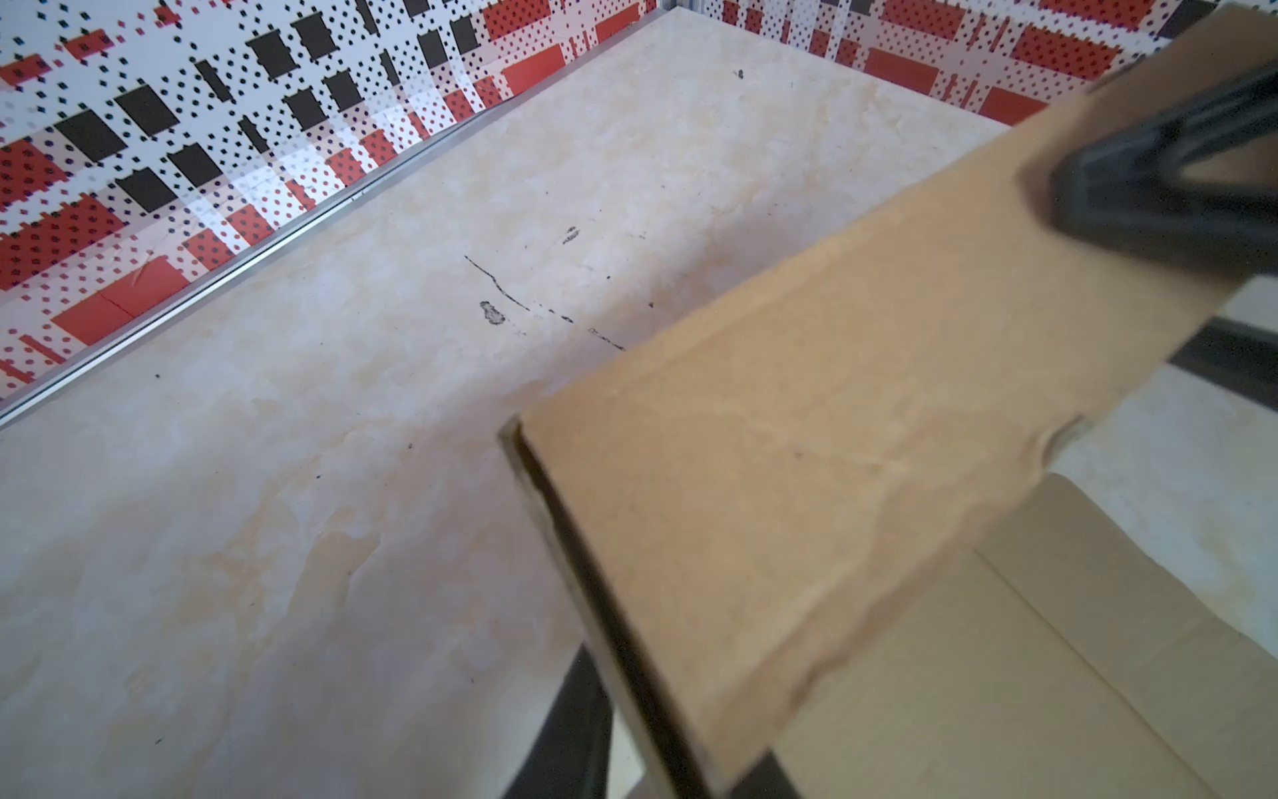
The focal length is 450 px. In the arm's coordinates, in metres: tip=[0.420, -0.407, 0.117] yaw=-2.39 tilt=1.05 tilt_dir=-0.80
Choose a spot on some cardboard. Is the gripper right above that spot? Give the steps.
Cardboard: at (765, 475)
Where the gripper would land: (655, 683)
Gap right in the picture ≈ 0.020 m
Gap up in the picture ≈ 0.017 m
Picture right, in the arm's axes = (cos(yaw), sin(yaw)) = (cos(-2.39), sin(-2.39)) = (-0.731, -0.683)
Picture up, in the arm's axes = (-sin(yaw), cos(yaw)) = (0.683, -0.731)
Move = gap right × picture right + gap up × picture up = 0.020 × (-0.731, -0.683) + 0.017 × (0.683, -0.731) = (-0.003, -0.026) m
New position = tip + move = (0.420, -0.407) + (-0.003, -0.026) = (0.417, -0.433) m
Length of the move = √((-0.003)² + (-0.026)²) = 0.026 m
Lined up (within 0.02 m)? 0.026 ≥ 0.02, so no
